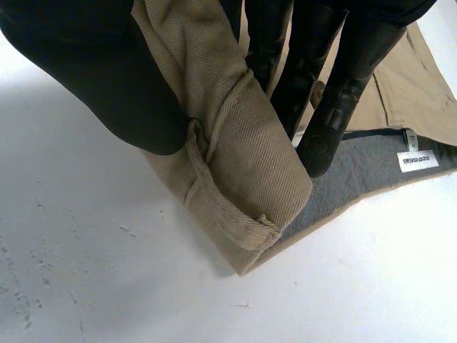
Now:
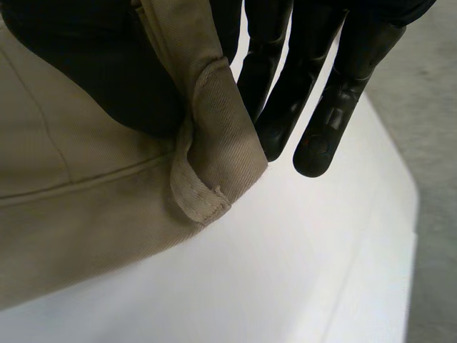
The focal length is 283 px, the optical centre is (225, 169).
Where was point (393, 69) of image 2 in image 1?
out of view
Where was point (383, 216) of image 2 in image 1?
out of view
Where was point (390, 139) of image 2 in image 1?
out of view
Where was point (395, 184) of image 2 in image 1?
out of view
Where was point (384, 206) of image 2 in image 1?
out of view
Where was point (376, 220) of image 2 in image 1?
out of view
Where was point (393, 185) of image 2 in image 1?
out of view
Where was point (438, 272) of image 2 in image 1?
out of view
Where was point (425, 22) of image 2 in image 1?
out of view
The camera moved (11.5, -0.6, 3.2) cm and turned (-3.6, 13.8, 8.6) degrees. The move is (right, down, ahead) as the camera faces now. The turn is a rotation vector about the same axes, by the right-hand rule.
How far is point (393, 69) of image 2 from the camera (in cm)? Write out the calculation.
Match in image 1: out of view, so can't triangulate
Estimated depth ≈ 57.4 cm
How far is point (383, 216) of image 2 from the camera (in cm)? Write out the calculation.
Match in image 1: out of view, so can't triangulate
Estimated depth ≈ 44.8 cm
